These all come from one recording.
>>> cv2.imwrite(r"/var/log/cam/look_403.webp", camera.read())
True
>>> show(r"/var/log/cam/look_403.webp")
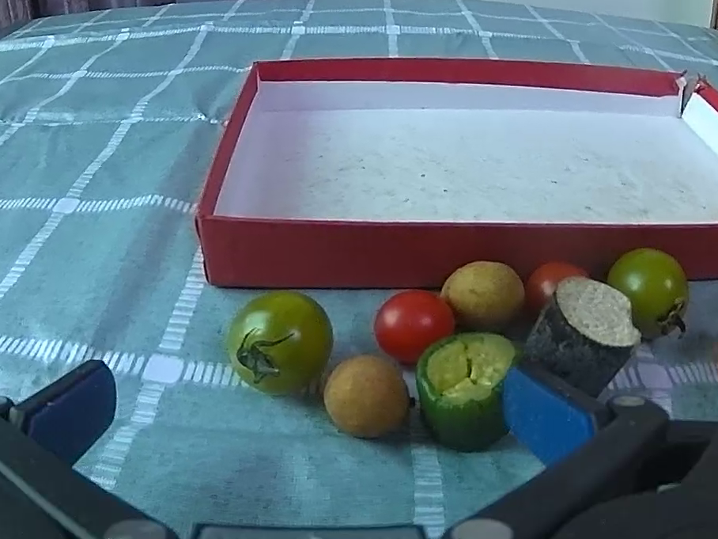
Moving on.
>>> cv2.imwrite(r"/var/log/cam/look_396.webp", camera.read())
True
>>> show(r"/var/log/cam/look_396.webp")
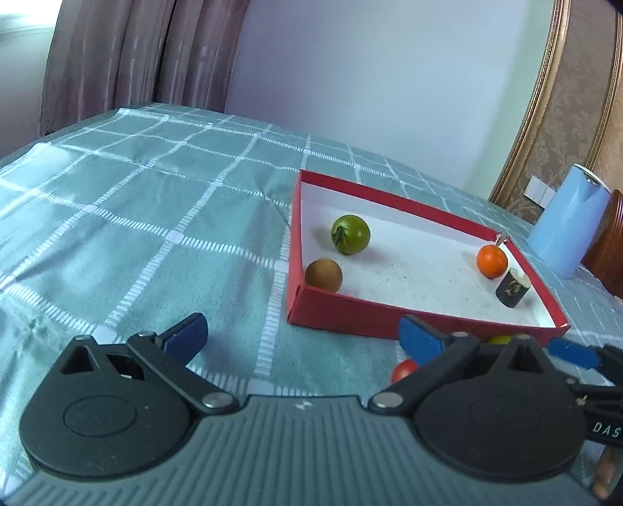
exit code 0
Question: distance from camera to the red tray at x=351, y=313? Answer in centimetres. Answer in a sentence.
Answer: The range from the camera to the red tray at x=351, y=313 is 17.2 centimetres.

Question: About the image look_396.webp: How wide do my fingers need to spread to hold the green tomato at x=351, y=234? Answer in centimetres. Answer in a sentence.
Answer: In reality, the green tomato at x=351, y=234 is 3.5 centimetres wide.

